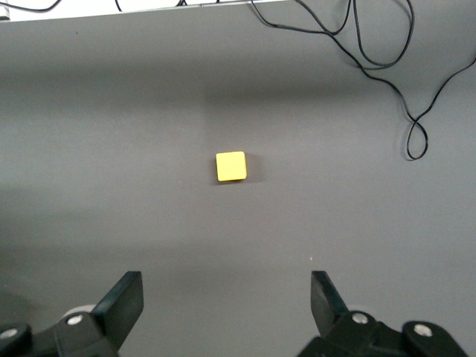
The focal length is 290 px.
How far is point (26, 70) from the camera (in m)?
0.58
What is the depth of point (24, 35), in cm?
57.5
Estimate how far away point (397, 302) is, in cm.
56.0
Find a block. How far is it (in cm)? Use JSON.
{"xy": [230, 163], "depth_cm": 51.9}
